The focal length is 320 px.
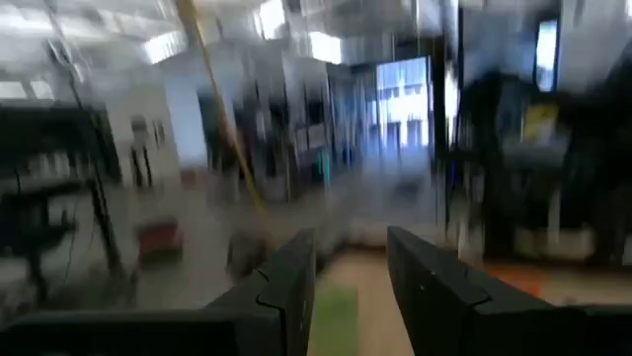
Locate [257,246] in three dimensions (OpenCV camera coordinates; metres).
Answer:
(-0.363, 0.385, 1.894)

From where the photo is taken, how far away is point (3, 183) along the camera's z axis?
83.45 inches

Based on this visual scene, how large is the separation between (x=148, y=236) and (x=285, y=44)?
2918 millimetres

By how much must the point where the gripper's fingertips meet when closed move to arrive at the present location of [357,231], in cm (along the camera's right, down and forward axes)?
(10.0, 12.1, 78.2)

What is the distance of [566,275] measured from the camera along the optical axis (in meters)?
0.597

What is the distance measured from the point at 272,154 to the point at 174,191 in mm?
1465

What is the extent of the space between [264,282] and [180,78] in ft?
15.881

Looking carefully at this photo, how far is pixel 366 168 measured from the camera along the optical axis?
475.0cm

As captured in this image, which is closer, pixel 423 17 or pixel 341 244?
pixel 341 244

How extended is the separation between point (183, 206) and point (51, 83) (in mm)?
2066

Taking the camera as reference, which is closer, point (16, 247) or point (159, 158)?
point (16, 247)

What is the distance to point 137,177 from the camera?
4295 mm

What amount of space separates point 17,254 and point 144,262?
100.7 centimetres

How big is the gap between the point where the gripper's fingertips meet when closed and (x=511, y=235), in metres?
0.665

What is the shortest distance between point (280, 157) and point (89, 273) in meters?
2.655

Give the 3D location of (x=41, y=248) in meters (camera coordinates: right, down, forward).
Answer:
(-2.148, 0.520, 2.456)

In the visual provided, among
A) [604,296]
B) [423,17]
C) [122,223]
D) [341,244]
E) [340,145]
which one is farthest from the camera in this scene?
[340,145]

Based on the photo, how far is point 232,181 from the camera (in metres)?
4.710

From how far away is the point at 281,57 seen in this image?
4341mm

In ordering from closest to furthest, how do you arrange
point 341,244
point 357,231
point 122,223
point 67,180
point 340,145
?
point 341,244 → point 357,231 → point 67,180 → point 122,223 → point 340,145

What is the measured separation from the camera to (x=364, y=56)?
4.281 m

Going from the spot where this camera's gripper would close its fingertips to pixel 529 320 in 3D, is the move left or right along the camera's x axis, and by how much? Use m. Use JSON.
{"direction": "right", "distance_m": 0.019}

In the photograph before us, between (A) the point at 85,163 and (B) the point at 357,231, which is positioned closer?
(B) the point at 357,231

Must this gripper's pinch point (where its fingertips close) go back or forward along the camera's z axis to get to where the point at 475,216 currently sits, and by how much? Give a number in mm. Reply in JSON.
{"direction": "forward", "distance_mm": 588}

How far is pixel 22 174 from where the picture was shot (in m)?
2.173

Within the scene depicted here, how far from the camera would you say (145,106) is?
165.90 inches

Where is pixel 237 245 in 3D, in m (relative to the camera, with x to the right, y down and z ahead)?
(-0.496, 0.392, 1.955)
